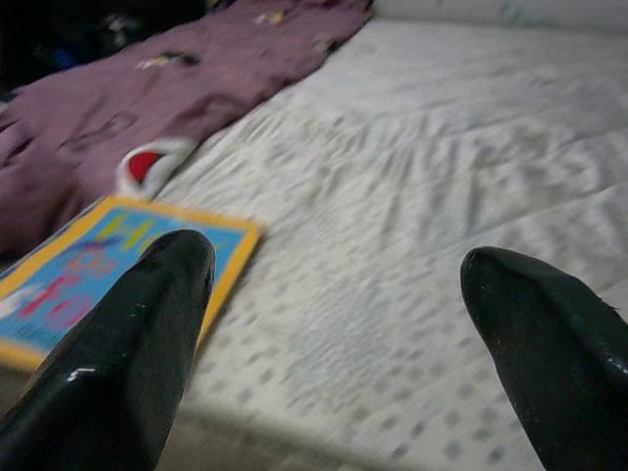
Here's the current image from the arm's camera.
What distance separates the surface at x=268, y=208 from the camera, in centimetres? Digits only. 41.6
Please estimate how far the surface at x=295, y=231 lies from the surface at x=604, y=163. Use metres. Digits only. 0.399
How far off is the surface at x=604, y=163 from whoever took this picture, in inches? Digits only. 19.2
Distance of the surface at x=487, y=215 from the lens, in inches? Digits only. 15.8
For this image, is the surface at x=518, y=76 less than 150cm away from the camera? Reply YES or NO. YES
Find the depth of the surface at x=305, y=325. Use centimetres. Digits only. 29.0
